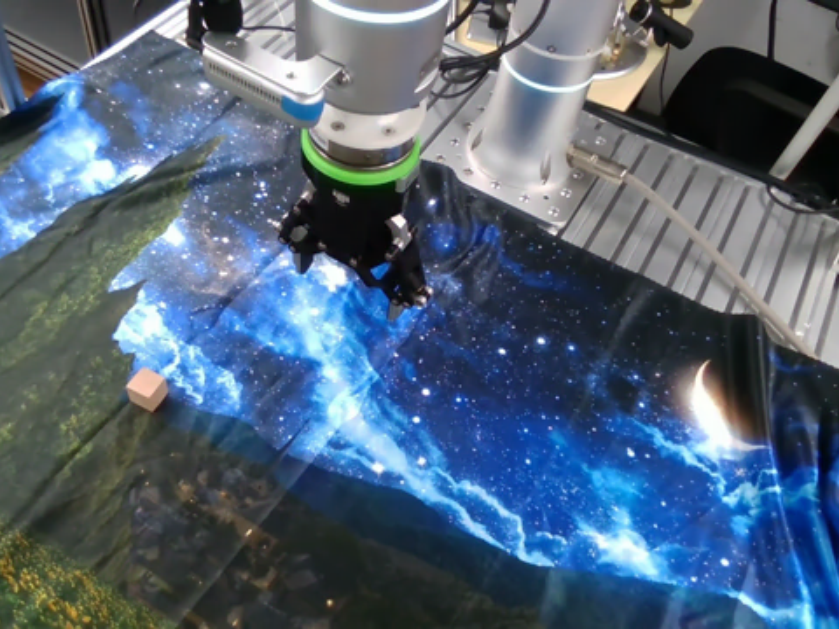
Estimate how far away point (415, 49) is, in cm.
49.3
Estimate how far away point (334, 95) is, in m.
0.515
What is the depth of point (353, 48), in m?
0.482
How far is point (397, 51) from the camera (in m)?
0.489
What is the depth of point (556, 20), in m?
0.944
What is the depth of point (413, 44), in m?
0.489
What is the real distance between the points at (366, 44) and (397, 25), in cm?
2.3
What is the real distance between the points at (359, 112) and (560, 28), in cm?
52.2
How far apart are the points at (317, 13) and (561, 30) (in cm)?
55.4
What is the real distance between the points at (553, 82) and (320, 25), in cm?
58.9
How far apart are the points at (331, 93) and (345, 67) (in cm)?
2.5
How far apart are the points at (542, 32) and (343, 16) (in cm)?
55.8
